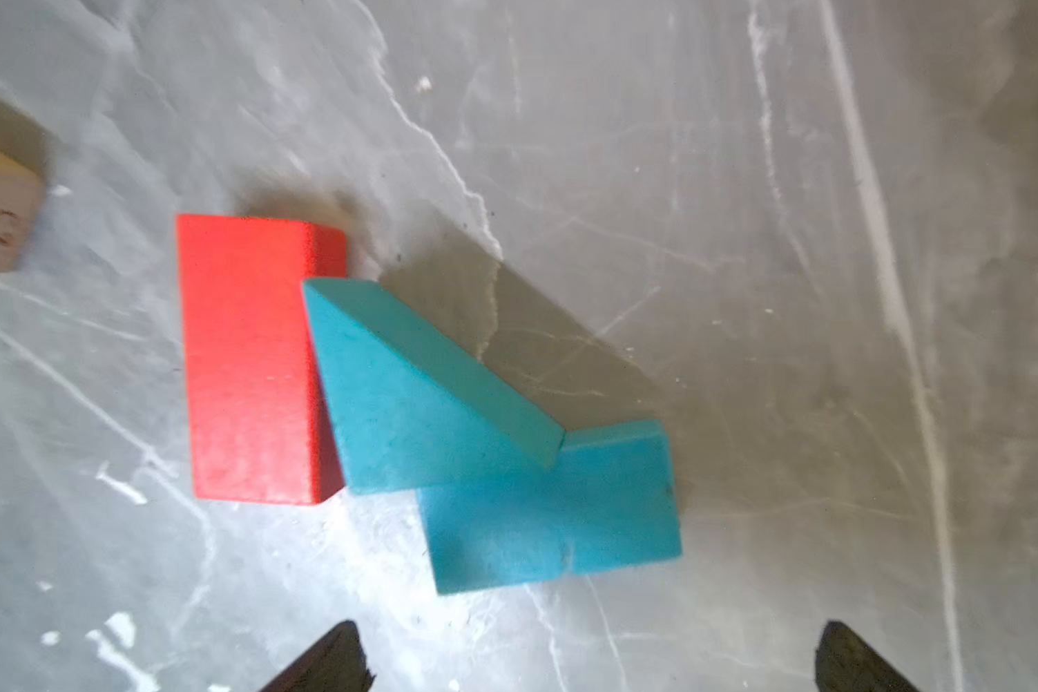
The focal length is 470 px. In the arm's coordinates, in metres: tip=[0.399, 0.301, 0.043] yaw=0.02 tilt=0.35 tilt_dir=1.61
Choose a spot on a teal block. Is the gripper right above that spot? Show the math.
Teal block: pixel (586, 516)
Spot straight below the gripper: (572, 565)
Offset right in the image: about 0.003 m
Offset up in the image: about 0.020 m
Image right, in the arm's axes = (cos(yaw), sin(yaw)) = (cos(0.02), sin(0.02)) = (1.000, 0.020)
Image up, in the arm's axes = (-sin(yaw), cos(yaw)) = (-0.020, 1.000)
Move = offset right * image right + offset up * image up = 0.003 * (1.000, 0.020) + 0.020 * (-0.020, 1.000) = (0.003, 0.020) m
Target = tip + move = (0.399, 0.301) + (0.003, 0.020) = (0.402, 0.321) m
Distance to move = sqrt(0.003^2 + 0.020^2) = 0.02022 m
Lined up (within 0.02 m)? 0.02022 >= 0.02, so no
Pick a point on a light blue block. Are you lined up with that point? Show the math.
Light blue block: pixel (429, 422)
Spot straight below the gripper: (572, 565)
Offset right in the image: about -0.028 m
Offset up in the image: about 0.043 m
Image right, in the arm's axes = (cos(yaw), sin(yaw)) = (cos(0.02), sin(0.02)) = (1.000, 0.020)
Image up, in the arm's axes = (-sin(yaw), cos(yaw)) = (-0.020, 1.000)
Move = offset right * image right + offset up * image up = -0.028 * (1.000, 0.020) + 0.043 * (-0.020, 1.000) = (-0.029, 0.042) m
Target = tip + move = (0.399, 0.301) + (-0.029, 0.042) = (0.370, 0.343) m
Distance to move = sqrt((-0.029)^2 + 0.042^2) = 0.051 m
Lined up (within 0.02 m)? 0.051 >= 0.02, so no
